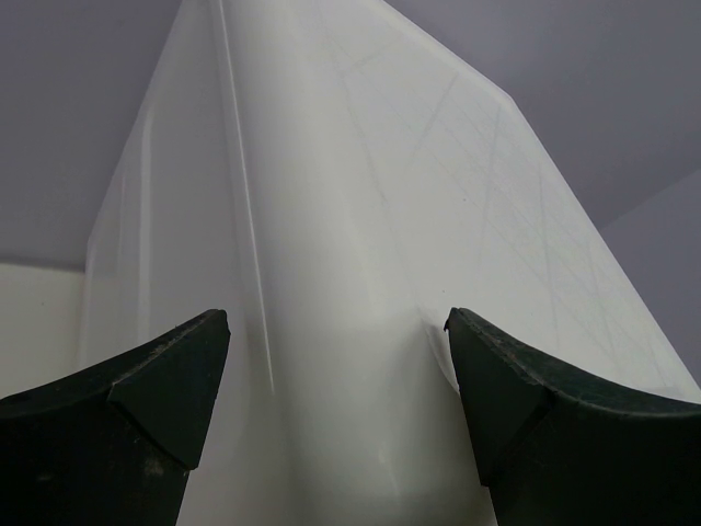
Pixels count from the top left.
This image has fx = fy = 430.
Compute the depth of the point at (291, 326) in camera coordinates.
roughly 5.4 in
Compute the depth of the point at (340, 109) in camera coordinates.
roughly 7.8 in
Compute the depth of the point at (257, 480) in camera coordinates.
roughly 5.2 in
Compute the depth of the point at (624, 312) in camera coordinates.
roughly 12.3 in
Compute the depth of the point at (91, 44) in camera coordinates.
roughly 13.2 in
